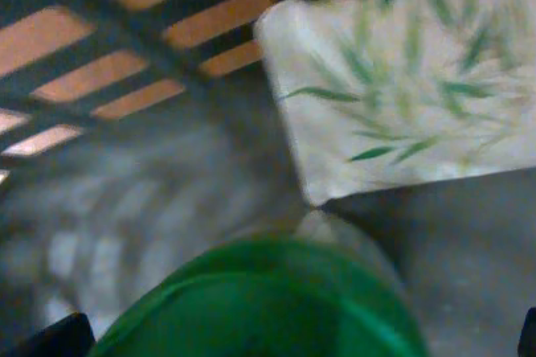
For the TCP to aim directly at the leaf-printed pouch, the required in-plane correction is 0.029 m to the right and 0.050 m up.
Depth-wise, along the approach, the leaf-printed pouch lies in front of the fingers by 0.024 m.
